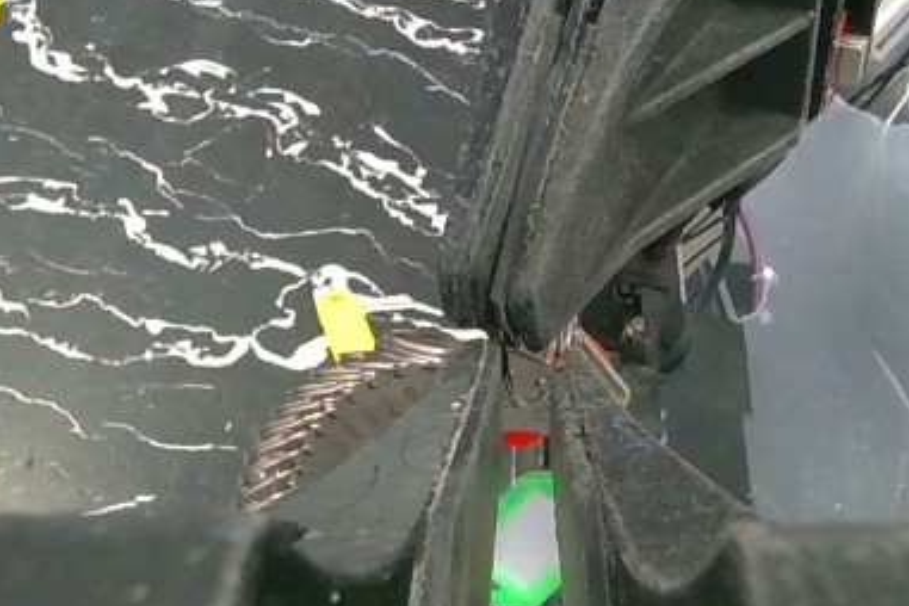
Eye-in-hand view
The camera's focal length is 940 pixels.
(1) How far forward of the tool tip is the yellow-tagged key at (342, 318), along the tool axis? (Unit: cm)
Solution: About 18.2 cm
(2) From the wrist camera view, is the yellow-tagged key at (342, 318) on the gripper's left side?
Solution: Yes
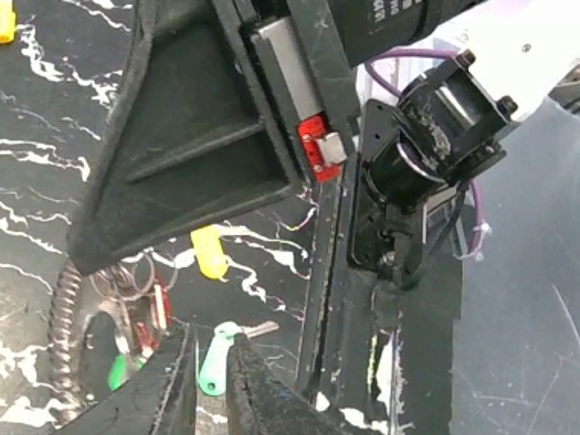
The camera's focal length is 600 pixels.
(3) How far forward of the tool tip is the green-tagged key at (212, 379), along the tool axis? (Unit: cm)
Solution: About 13.3 cm
